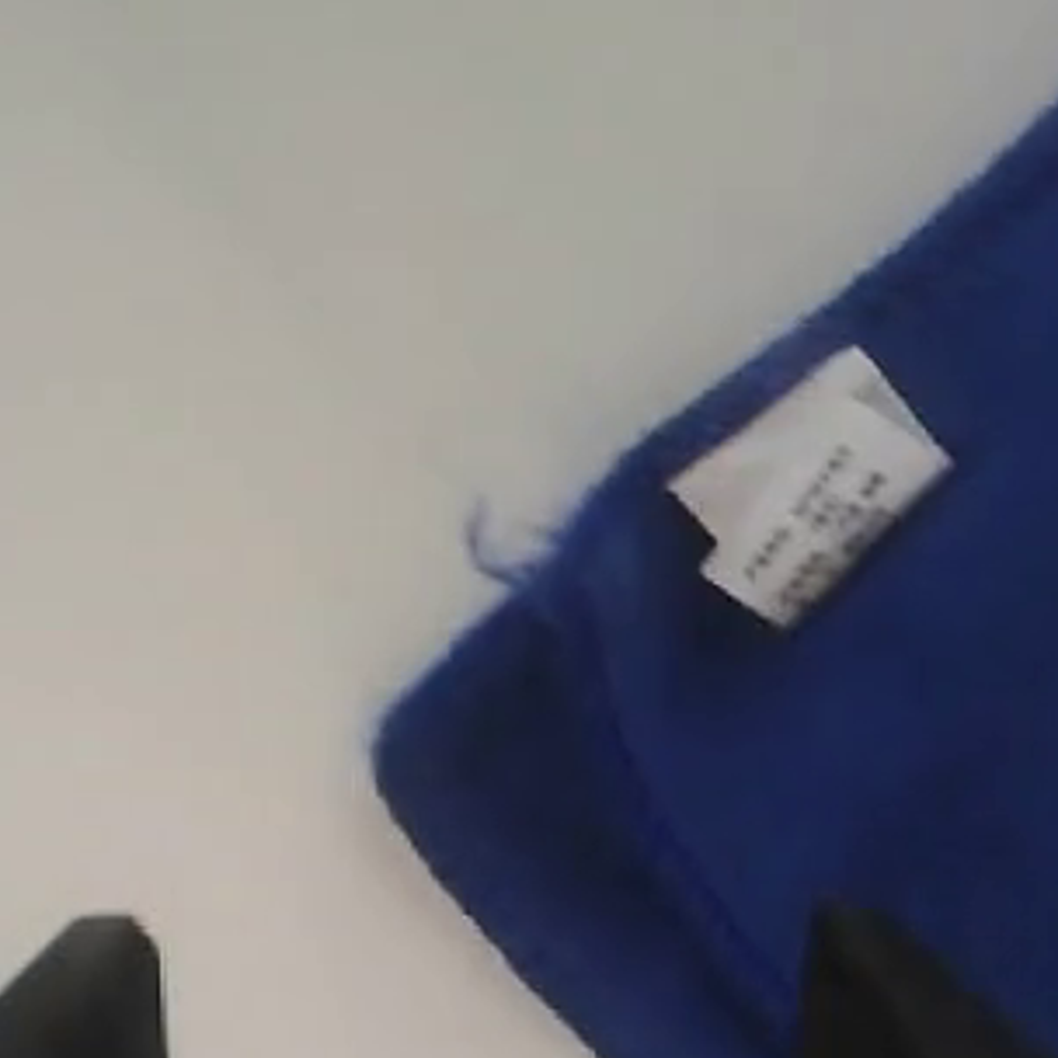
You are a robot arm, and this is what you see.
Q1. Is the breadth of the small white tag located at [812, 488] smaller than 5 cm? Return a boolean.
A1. True

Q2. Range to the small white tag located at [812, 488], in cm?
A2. 19.8 cm

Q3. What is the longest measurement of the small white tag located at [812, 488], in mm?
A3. 30 mm

